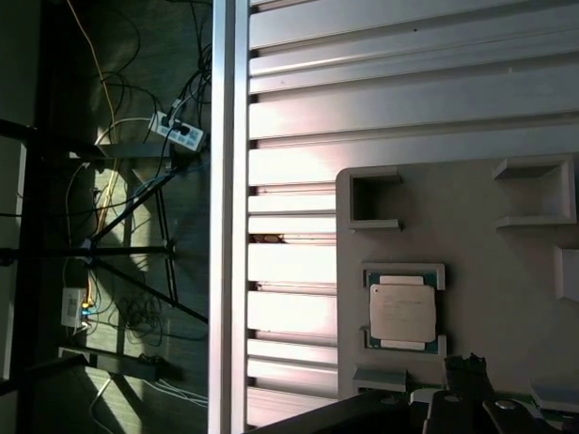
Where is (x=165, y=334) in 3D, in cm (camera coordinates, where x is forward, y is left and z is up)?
(125.5, 42.1, -40.2)

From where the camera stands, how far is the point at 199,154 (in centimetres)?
124.6

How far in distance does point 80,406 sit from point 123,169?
879mm

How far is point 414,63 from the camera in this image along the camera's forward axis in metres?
0.272

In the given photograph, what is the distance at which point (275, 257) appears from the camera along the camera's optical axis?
0.305 m

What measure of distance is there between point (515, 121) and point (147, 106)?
1.295 meters

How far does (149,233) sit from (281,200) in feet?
3.543

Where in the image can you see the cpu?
(401,314)

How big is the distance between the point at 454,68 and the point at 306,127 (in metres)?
0.114

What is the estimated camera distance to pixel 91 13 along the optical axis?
1.374 meters

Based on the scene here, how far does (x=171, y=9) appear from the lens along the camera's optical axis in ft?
4.307

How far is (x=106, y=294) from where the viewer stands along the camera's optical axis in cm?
129.1

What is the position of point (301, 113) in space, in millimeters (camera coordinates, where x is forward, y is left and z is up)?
(291, -9, 81)

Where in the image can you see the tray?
(494, 275)

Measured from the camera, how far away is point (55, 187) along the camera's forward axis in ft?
4.609

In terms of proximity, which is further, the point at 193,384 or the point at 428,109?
the point at 193,384

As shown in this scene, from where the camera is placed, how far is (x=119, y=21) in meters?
1.347

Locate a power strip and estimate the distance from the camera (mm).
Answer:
[179, 132], 1260 mm

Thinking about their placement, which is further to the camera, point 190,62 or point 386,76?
point 190,62
